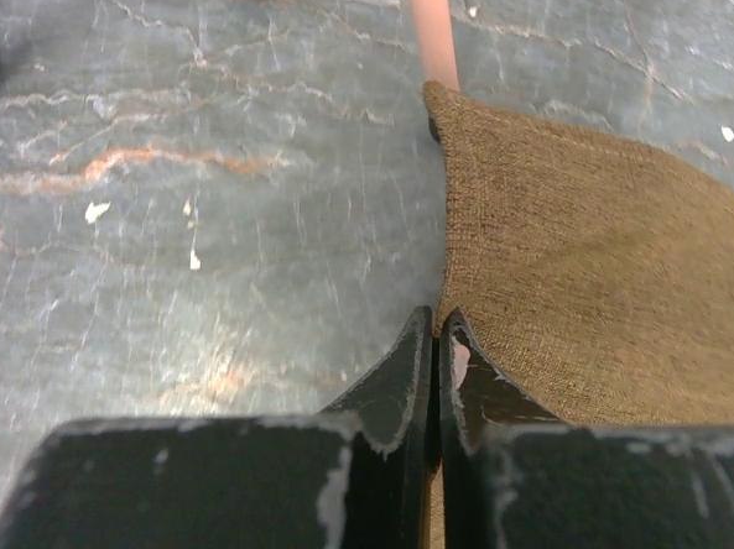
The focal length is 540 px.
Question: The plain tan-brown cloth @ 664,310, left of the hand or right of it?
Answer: right

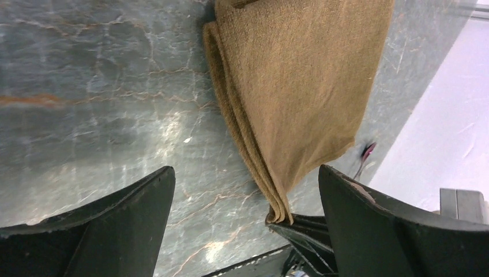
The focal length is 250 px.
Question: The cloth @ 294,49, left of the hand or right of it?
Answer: right

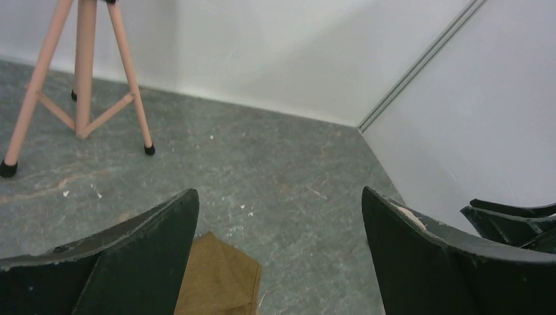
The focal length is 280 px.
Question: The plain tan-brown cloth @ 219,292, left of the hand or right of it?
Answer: left

